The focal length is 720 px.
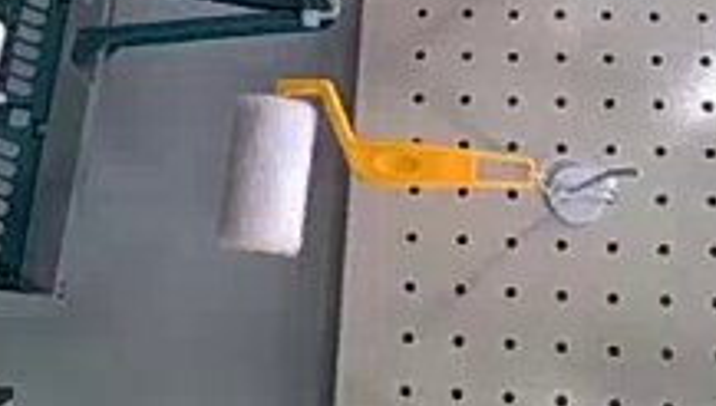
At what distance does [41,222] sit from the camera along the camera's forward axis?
31.6 centimetres

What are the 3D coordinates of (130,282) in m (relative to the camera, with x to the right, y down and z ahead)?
(-0.149, 0.051, 0.474)

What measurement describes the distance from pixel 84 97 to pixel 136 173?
0.540 feet

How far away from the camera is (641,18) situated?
1.428 feet

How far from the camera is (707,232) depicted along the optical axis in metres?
0.41

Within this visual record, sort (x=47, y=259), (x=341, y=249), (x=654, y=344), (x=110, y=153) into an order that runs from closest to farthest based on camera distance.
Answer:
(x=47, y=259), (x=654, y=344), (x=341, y=249), (x=110, y=153)

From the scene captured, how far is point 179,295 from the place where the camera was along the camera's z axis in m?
0.47

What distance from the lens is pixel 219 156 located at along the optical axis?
48.1 centimetres

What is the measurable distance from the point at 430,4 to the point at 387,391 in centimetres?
23.9

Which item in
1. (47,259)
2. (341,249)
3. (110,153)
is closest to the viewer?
(47,259)

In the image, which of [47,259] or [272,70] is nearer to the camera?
[47,259]

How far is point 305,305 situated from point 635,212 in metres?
0.21

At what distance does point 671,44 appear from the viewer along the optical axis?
431mm

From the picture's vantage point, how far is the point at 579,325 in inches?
16.18

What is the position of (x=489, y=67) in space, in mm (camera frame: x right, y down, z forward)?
(82, -85, 440)

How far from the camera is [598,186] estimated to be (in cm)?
41.9

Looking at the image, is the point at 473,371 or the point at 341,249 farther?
the point at 341,249

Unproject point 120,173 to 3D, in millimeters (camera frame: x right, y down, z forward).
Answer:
(-162, -21, 487)

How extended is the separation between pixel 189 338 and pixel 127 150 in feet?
0.44

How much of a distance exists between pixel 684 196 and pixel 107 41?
32.8 centimetres

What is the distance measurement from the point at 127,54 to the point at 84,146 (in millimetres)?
200

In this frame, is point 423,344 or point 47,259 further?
point 423,344

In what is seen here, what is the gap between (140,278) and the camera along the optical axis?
0.47 m
